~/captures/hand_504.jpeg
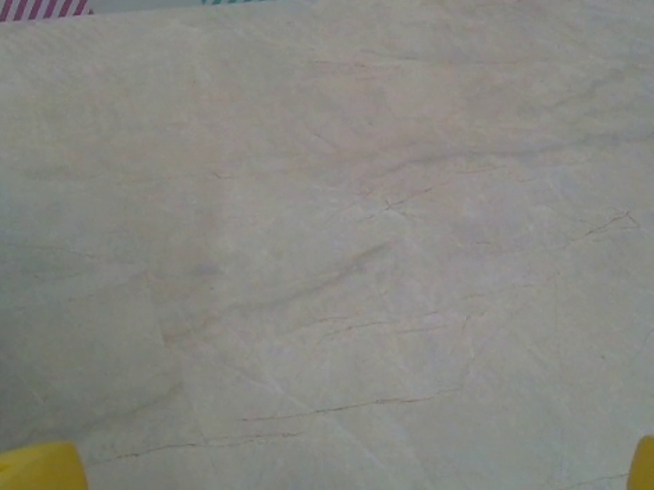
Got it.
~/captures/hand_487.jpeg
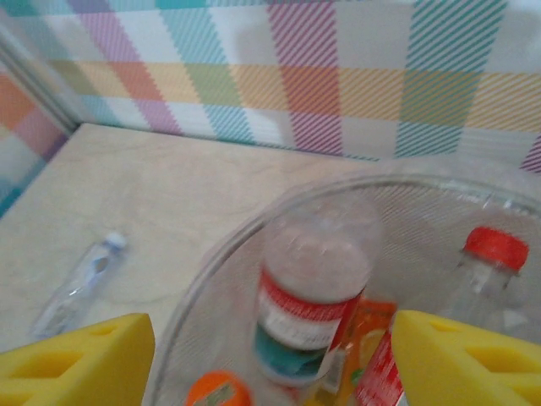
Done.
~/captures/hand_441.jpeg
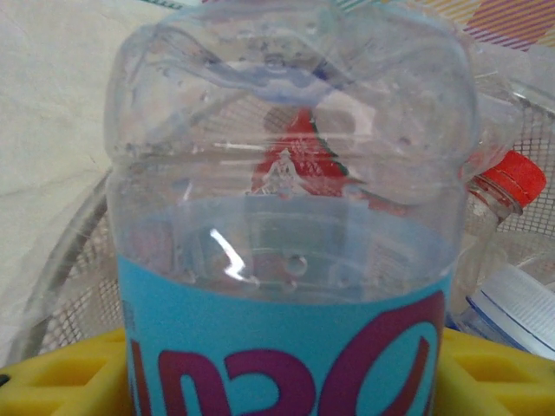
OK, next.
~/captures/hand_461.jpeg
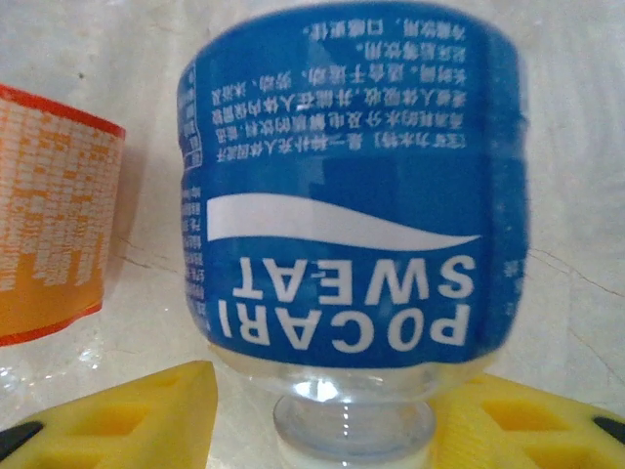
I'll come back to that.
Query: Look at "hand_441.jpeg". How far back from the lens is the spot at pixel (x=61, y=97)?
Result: Roughly 43.6 centimetres.
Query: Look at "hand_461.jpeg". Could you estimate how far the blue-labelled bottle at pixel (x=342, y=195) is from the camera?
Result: Roughly 4.8 centimetres.
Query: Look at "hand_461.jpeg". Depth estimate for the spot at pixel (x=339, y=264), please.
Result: Roughly 4.9 centimetres.
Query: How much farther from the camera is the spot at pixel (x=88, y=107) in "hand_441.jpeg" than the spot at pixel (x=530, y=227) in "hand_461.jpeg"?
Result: 32.2 centimetres.
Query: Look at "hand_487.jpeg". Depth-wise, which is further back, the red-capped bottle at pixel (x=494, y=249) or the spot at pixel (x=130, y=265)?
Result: The spot at pixel (x=130, y=265).
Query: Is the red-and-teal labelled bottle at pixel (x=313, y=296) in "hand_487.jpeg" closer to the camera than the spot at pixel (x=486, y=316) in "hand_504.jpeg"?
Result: Yes.
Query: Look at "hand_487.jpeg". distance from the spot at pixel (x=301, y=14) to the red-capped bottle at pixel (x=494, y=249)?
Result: Roughly 35.7 centimetres.
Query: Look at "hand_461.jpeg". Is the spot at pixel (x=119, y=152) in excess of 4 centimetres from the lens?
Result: Yes.
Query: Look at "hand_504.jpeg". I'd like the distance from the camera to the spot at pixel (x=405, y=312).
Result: Roughly 20.3 centimetres.
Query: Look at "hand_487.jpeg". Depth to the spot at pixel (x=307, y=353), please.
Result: Roughly 19.6 centimetres.
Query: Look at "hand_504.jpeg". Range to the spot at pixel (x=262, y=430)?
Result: Roughly 17.8 centimetres.
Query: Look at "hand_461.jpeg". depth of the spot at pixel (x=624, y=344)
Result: Roughly 11.5 centimetres.
